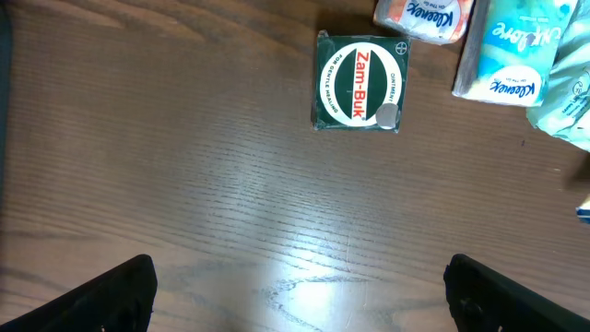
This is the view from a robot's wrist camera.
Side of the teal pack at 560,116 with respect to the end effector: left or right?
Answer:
right
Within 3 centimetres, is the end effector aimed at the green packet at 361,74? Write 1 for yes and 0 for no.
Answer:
0
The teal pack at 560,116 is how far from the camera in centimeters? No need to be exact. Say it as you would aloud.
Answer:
twenty centimetres
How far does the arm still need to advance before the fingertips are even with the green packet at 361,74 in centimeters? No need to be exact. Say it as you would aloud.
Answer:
fourteen centimetres
